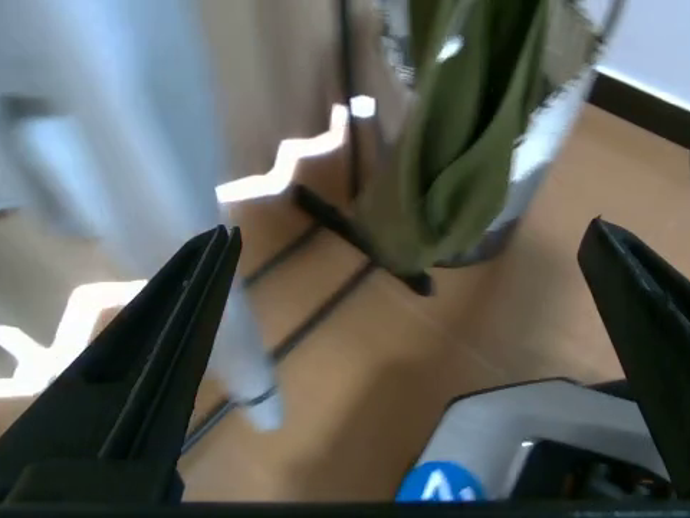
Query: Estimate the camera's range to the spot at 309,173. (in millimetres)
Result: approx. 1014 millimetres
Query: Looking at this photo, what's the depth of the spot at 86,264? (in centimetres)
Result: approx. 81.0 centimetres
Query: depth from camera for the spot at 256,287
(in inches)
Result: approx. 35.2 inches
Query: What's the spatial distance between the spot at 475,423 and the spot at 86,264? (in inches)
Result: approx. 26.6 inches
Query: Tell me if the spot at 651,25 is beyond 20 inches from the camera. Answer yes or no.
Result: yes
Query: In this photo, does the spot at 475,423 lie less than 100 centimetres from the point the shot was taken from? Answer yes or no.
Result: yes
